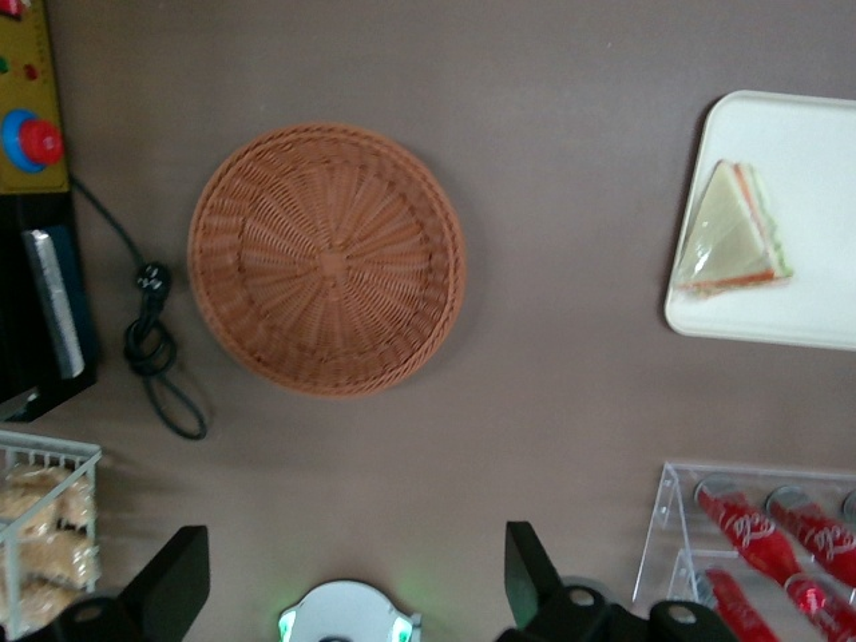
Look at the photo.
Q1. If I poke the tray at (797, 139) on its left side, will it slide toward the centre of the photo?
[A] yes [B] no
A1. [B]

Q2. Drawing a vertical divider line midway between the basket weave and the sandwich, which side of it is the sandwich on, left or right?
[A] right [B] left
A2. [A]

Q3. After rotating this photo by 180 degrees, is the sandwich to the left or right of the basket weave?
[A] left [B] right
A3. [A]

